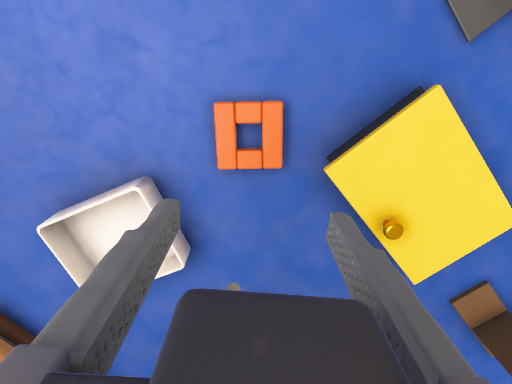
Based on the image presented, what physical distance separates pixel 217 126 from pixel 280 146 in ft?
0.230

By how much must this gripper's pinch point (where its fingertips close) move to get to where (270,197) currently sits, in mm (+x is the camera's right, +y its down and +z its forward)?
(18, -9, 195)

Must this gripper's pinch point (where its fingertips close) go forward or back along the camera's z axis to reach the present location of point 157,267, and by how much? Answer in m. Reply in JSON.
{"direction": "back", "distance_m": 0.041}

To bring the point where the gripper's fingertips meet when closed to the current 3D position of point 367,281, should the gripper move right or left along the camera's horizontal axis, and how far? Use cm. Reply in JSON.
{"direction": "right", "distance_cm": 4.1}

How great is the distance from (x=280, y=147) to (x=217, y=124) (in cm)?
7.1

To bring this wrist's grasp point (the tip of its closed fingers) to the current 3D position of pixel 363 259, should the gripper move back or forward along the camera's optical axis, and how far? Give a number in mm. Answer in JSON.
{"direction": "back", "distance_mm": 45}

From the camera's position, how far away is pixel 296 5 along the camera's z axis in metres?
0.291

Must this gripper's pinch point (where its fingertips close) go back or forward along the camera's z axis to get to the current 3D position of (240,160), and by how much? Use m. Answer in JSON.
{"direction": "forward", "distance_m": 0.165}

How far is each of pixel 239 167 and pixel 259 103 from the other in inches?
2.81

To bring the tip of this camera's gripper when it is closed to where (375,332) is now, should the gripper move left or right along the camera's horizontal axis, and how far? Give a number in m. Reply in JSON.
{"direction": "right", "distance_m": 0.018}

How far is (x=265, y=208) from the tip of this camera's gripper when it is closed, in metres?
0.200

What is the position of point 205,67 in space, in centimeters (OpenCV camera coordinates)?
(-5.1, -12.7, 31.0)

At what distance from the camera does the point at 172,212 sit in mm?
148

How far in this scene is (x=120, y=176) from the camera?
352 millimetres

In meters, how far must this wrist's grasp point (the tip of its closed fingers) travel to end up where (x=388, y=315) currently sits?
0.088

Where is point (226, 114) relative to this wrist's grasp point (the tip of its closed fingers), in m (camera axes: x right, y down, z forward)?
(-0.030, -0.095, 0.148)

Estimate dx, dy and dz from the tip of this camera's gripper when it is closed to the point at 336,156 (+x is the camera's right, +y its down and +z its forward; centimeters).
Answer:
(8.6, -5.3, 15.6)

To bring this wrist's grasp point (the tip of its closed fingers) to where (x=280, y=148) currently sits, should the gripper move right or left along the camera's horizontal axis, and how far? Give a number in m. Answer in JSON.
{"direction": "right", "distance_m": 0.027}

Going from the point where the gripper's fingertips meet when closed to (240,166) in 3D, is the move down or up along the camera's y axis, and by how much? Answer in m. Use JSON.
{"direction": "up", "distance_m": 0.043}

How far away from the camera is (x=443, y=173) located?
0.310m
